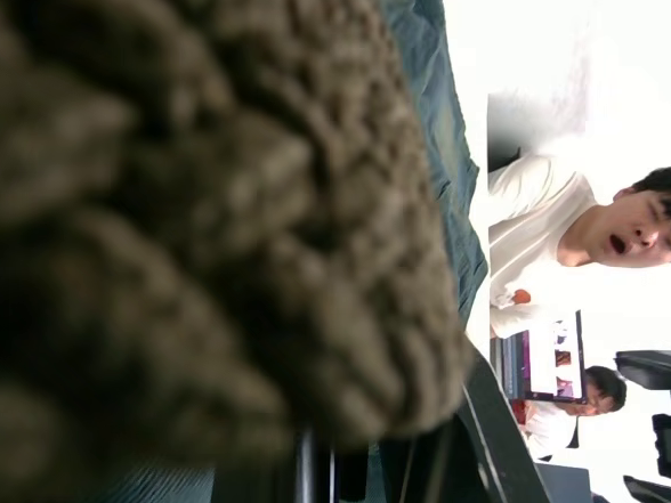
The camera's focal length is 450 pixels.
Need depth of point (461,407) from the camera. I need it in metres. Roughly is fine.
About 0.06 metres
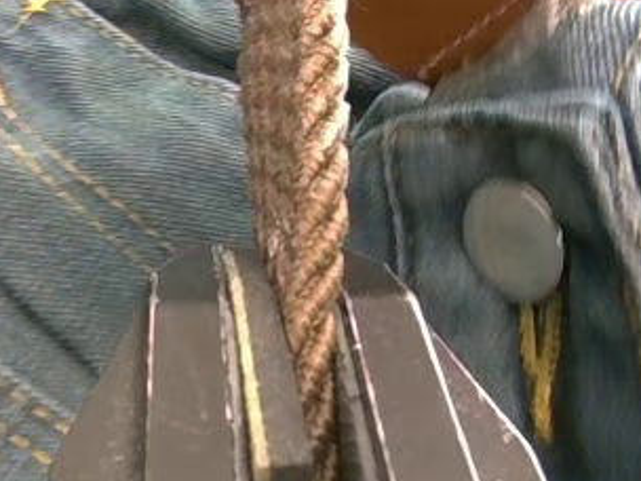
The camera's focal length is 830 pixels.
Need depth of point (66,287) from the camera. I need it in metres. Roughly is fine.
About 0.14 metres
